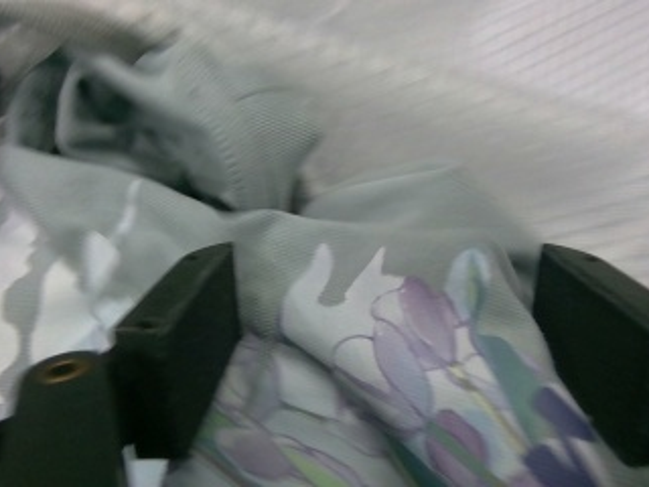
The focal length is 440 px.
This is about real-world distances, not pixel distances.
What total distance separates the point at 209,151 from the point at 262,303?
46mm

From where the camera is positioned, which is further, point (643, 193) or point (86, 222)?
point (643, 193)

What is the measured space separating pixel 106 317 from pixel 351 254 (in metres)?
0.053

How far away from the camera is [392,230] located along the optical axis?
3.85 inches

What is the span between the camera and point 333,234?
98 millimetres

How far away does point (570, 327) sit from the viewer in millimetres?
81

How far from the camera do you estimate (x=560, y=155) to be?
183mm

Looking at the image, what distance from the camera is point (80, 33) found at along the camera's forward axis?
0.406ft

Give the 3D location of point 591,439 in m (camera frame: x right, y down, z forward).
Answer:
(0.046, 0.034, 0.073)

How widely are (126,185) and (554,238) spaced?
0.145 m

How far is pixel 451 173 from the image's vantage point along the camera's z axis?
4.37 inches

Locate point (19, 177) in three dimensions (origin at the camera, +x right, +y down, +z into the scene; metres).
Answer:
(-0.075, -0.016, 0.111)

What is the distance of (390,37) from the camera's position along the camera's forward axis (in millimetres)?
236

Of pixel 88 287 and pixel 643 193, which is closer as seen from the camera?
pixel 88 287

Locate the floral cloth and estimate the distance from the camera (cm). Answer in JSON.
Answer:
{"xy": [374, 305], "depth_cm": 8.7}

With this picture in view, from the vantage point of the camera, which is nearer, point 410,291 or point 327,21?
point 410,291

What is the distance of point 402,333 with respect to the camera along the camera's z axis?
8.3 cm

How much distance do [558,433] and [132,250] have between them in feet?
0.302
